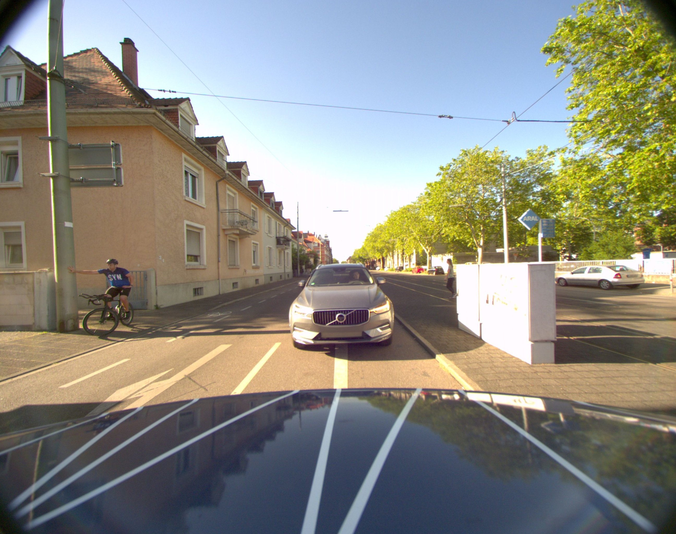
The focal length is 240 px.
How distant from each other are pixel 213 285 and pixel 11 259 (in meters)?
7.40

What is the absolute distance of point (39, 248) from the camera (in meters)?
9.26

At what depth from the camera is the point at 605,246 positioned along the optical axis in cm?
2206

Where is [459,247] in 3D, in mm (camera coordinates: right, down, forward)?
(34479, -6327, 68134)

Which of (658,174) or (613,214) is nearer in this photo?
(658,174)

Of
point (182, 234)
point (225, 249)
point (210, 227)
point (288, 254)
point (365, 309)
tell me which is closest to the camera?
point (365, 309)

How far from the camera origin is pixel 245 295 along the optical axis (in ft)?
47.7

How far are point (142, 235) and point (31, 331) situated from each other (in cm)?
447

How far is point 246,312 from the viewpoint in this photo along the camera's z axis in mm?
9455

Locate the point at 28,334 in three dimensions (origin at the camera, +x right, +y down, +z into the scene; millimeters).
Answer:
(-7573, 1584, 5778)

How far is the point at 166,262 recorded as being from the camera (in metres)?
9.86

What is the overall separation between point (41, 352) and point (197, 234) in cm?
823

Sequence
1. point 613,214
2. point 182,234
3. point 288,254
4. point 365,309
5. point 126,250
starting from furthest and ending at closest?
1. point 613,214
2. point 288,254
3. point 182,234
4. point 126,250
5. point 365,309

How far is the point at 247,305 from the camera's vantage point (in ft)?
36.9

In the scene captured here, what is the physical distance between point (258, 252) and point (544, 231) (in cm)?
2774

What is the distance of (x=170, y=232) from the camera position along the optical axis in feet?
33.3

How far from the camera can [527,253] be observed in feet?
134

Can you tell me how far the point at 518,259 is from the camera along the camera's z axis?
4347 centimetres

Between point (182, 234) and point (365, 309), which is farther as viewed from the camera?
point (182, 234)

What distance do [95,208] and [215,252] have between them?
523 centimetres

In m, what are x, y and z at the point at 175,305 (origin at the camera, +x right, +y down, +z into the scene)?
(-7.10, 1.54, 10.29)

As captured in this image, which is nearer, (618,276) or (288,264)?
(618,276)

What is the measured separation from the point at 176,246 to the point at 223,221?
4506 millimetres
